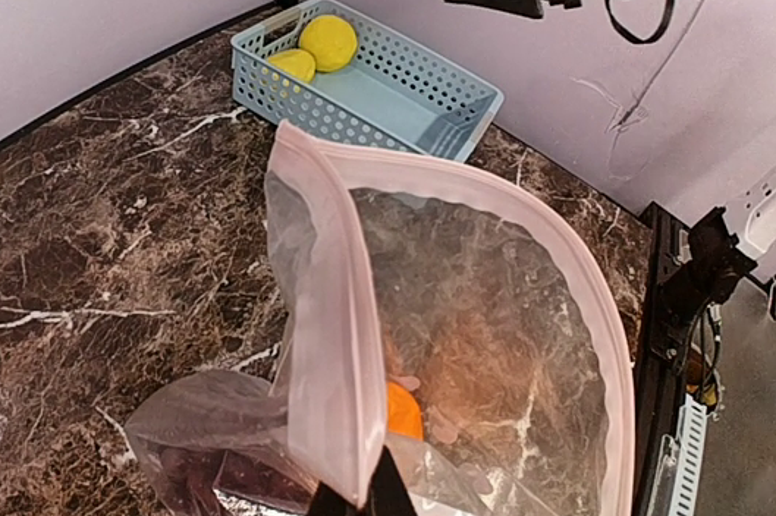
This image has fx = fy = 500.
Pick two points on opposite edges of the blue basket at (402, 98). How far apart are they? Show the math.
Physical size ~ 29.6 cm
Edge pixels: (244, 31), (475, 147)
Size in pixels = sqrt((475 - 244)**2 + (147 - 31)**2) = 258 px
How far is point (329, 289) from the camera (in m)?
0.102
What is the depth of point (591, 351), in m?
0.154
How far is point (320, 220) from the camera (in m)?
0.121
